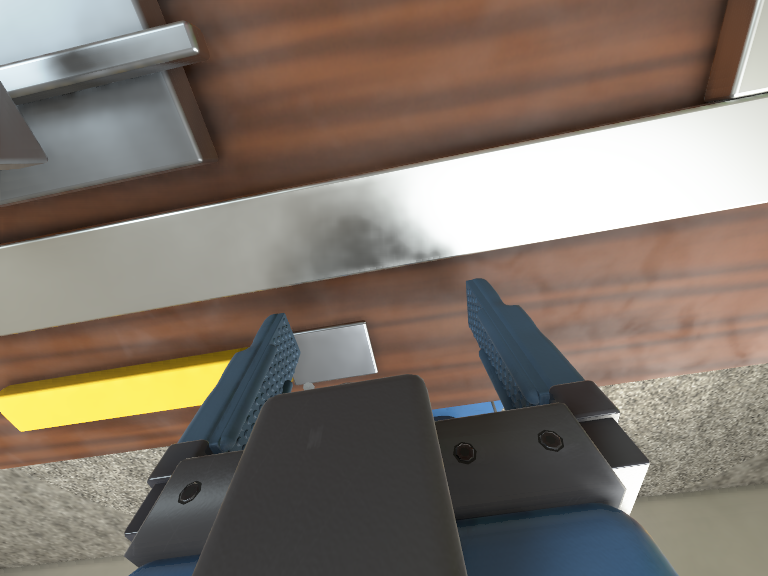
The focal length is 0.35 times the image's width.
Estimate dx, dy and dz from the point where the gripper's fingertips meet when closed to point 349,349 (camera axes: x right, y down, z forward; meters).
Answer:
(-0.020, 0.024, 0.034)

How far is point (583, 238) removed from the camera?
0.17 m

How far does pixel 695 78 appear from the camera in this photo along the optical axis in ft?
0.44

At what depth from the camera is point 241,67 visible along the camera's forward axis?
5.12 inches

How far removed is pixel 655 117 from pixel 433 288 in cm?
12.7

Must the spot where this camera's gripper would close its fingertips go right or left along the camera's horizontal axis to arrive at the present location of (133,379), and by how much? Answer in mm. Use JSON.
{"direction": "left", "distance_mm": 159}

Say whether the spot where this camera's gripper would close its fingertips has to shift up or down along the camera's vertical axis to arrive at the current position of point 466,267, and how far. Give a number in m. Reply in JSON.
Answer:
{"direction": "up", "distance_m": 0.029}

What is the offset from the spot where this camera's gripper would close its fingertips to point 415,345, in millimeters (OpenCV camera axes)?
(24, 22, 38)

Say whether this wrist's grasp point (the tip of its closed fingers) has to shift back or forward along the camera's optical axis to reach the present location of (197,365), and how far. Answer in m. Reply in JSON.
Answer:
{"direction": "forward", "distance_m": 0.027}

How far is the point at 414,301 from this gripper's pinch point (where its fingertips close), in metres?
0.03

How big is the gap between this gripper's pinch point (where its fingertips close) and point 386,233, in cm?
4.5

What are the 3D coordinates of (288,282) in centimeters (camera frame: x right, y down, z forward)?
(-5.2, -0.3, 16.0)

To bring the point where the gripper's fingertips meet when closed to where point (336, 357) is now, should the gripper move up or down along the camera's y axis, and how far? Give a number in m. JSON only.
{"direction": "down", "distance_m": 0.030}

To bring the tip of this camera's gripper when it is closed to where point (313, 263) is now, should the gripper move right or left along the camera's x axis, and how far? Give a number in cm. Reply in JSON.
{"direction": "left", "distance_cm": 3.5}

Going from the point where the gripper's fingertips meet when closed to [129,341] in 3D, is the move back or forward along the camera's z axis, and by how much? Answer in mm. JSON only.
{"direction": "forward", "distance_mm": 35}

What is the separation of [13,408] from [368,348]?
245 mm

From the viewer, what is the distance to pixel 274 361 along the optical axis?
13.1 cm

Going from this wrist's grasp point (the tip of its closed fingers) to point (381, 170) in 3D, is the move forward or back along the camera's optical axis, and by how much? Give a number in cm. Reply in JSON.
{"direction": "back", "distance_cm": 2.1}

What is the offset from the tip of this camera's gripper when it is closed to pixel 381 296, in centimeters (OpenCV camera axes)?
(0.1, -1.1, 2.2)

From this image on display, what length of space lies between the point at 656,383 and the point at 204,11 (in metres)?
1.75
